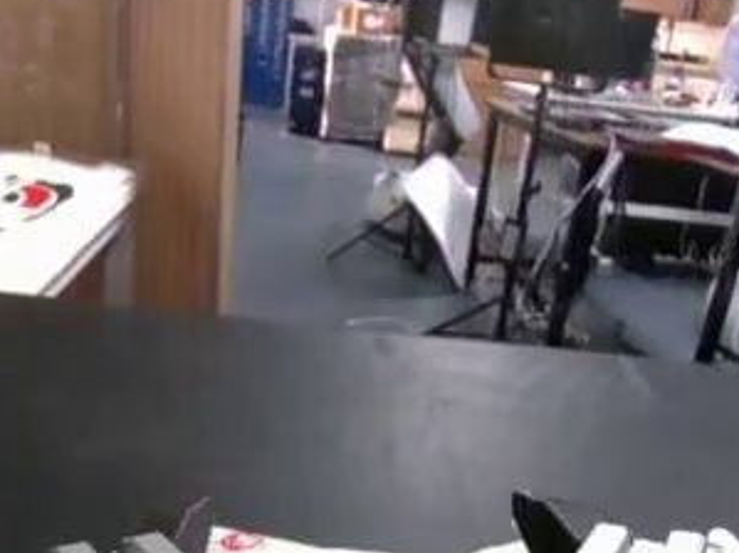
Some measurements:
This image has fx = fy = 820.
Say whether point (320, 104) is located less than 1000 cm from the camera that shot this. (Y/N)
Y
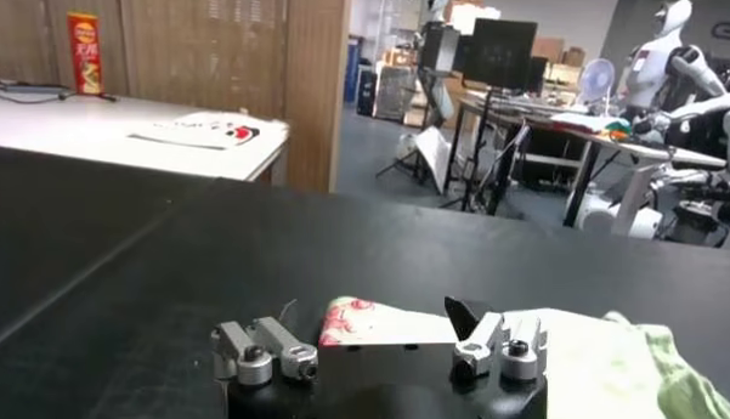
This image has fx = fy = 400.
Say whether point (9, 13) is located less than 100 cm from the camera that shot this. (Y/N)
N
